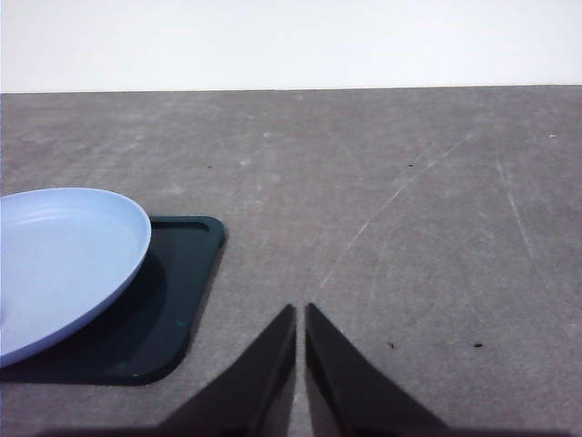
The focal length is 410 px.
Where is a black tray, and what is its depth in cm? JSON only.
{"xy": [138, 340], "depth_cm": 26.0}
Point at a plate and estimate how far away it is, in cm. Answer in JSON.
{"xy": [74, 243], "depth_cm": 33.9}
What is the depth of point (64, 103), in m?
0.674
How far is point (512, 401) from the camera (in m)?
0.225
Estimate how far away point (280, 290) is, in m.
0.301
